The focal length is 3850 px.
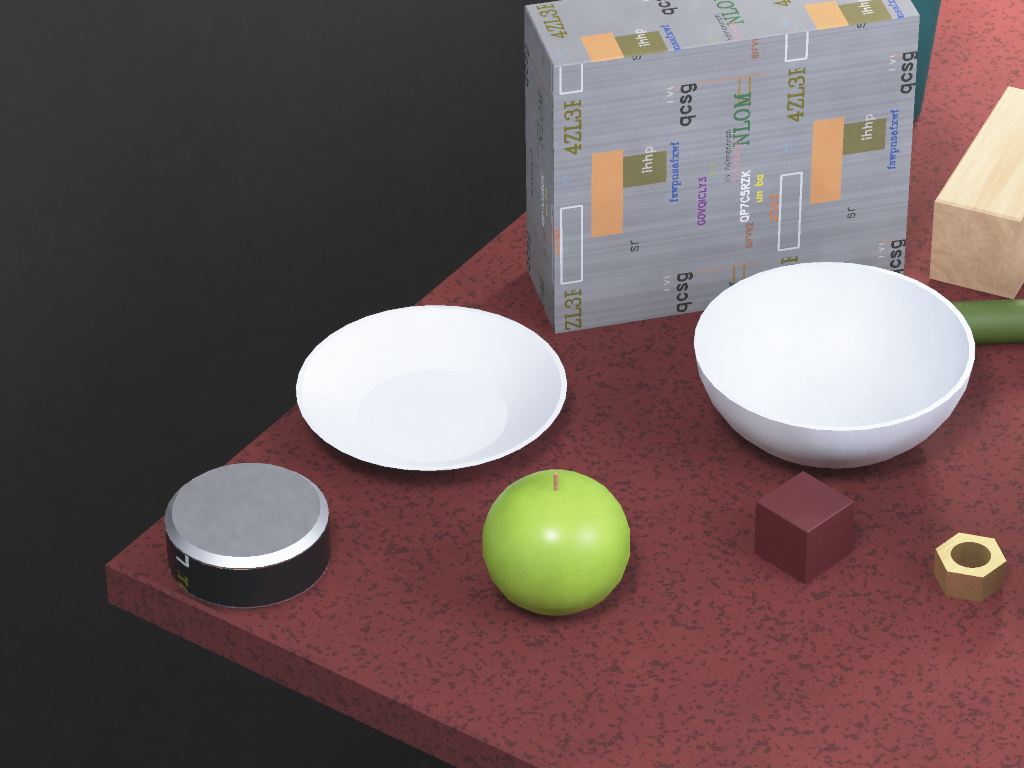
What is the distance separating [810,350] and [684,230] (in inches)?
3.83

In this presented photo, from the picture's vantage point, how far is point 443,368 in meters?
2.136

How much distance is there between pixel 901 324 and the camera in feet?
6.953

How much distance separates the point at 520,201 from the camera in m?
2.862

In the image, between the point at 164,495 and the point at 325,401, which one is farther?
the point at 164,495

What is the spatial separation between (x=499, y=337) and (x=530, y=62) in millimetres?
153

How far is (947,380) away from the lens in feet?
6.838

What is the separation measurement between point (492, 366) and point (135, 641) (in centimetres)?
58.0

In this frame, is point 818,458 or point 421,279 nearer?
point 818,458

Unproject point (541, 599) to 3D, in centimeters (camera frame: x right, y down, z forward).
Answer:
(1.5, 10.9, 194.3)

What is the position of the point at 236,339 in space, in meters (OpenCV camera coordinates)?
(-0.186, -0.030, 2.595)

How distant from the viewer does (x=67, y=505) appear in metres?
2.493

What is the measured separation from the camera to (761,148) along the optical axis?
2123mm

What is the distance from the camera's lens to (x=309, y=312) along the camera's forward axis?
266.3 cm

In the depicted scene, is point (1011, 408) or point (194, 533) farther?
point (1011, 408)

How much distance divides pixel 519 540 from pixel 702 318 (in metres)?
0.212

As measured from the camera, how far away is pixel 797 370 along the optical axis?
212.6 centimetres
